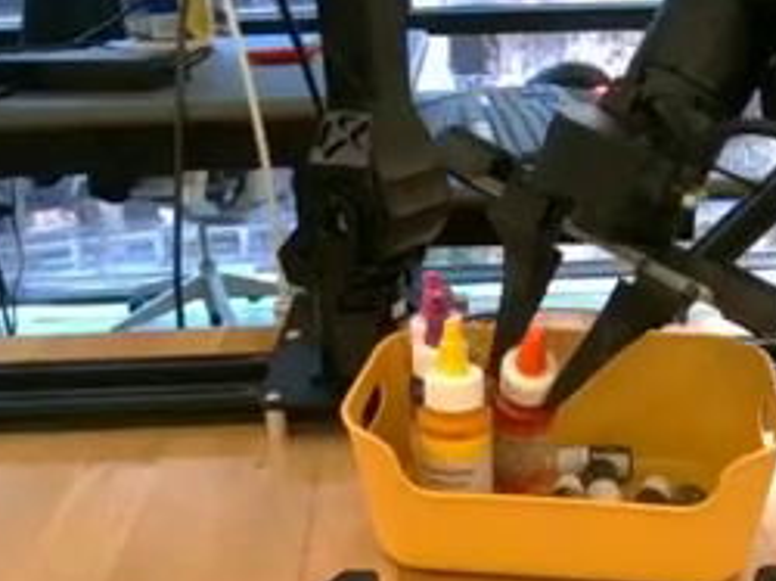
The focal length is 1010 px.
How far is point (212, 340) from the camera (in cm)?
73.7
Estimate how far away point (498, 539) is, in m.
0.47
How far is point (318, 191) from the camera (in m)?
0.58
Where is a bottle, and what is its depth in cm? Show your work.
Pixel: (451, 427)
Edges: (454, 318), (454, 489)
Span in pixels = 489 - 318 = 171 px
Real span ~ 8.0 cm
Distance = focal length * real span / span in pixels = 1010 * 8.0 / 171 = 47.3 cm
